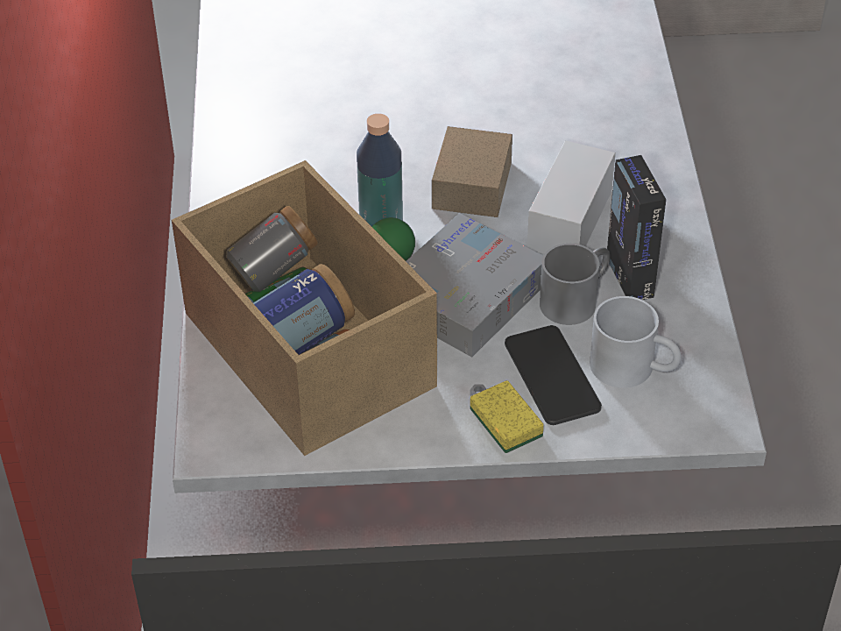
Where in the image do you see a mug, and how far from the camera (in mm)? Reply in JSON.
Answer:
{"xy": [570, 282], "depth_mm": 2239}

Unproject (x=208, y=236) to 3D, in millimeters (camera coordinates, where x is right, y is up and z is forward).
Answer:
(-274, 102, 2237)

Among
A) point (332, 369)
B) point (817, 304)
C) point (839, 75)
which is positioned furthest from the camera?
point (839, 75)

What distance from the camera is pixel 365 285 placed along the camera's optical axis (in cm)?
225.4

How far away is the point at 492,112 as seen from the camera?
2601mm

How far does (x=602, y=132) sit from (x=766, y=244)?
1.250 metres

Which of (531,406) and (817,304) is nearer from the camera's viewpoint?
(531,406)

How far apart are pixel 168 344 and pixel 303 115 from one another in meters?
1.051

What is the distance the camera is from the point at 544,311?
2301mm

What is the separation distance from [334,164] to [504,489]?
37.89 inches

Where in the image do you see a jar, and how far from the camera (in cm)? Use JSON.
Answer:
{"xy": [307, 308], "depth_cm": 211.7}

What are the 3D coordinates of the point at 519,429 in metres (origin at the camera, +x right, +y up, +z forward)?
(0.121, -0.141, 2.137)

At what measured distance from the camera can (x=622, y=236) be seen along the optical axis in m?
2.289

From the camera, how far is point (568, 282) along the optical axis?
2.239 m

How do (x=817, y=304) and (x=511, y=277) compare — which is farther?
(x=817, y=304)

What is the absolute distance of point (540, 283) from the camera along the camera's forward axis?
7.507 feet

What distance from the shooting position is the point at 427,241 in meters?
2.408

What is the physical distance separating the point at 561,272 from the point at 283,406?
0.441m

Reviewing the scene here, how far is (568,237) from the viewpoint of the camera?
2.349m
